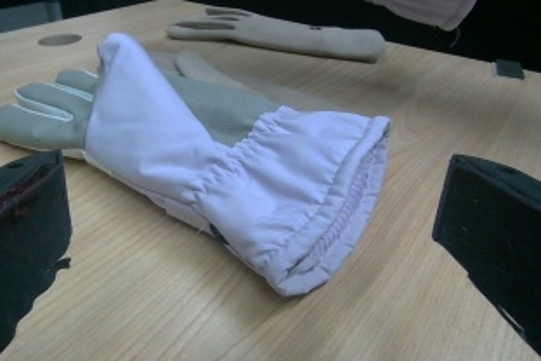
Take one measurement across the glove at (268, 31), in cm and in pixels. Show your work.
Physical size ~ 23.0 cm
Edges: (182, 20), (383, 46)
Size in pixels = sqrt((383 - 182)**2 + (46 - 20)**2) = 203 px
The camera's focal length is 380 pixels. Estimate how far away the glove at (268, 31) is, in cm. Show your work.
Distance from the camera = focal length * physical size / size in pixels = 380 * 23.0 / 203 = 43.1 cm
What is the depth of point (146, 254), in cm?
17.1
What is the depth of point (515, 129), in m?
0.27
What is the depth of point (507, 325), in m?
0.14
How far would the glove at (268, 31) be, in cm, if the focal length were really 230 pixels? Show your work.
Distance from the camera = focal length * physical size / size in pixels = 230 * 23.0 / 203 = 26.1 cm
